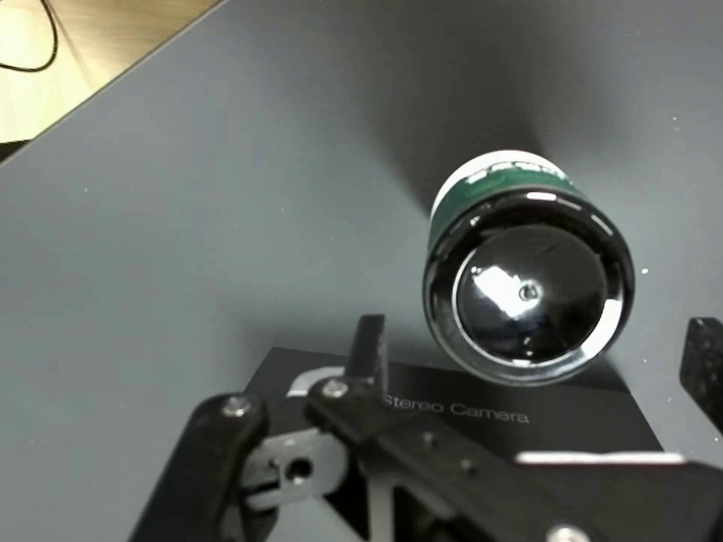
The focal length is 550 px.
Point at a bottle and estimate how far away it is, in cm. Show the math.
Pixel: (527, 281)
Edge pixels: (440, 346), (590, 203)
Size in pixels = sqrt((590 - 440)**2 + (346 - 203)**2) = 207 px
Real size ~ 6.0 cm
Distance = focal length * real size / size in pixels = 550 * 6.0 / 207 = 15.9 cm
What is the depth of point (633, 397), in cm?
30.4
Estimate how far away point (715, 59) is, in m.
0.244
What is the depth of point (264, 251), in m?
0.281
